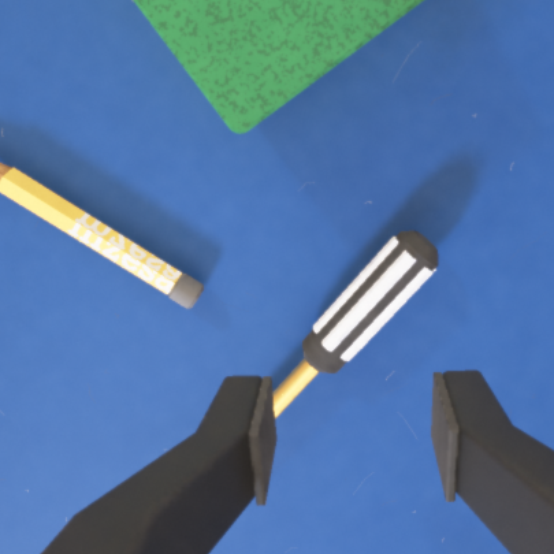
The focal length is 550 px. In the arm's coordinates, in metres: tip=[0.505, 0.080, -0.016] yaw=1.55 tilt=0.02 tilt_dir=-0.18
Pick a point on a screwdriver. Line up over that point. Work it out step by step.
Screwdriver: pixel (361, 311)
Where the gripper would land: (351, 327)
Offset right in the picture ≈ 0.003 m
Offset up in the picture ≈ 0.006 m
Picture right, in the arm's axes = (cos(yaw), sin(yaw)) = (cos(1.55), sin(1.55)) = (0.021, 1.000)
Picture up, in the arm's axes = (-sin(yaw), cos(yaw)) = (-1.000, 0.021)
Move = offset right × picture right + offset up × picture up = 0.003 × (0.021, 1.000) + 0.006 × (-1.000, 0.021) = (-0.006, 0.003) m
New position = tip + move = (0.505, 0.080) + (-0.006, 0.003) = (0.499, 0.083) m
Distance to move = √((-0.006)² + 0.003²) = 0.007 m
Lined up before moving (within 0.02 m)? 0.007 < 0.02, so yes
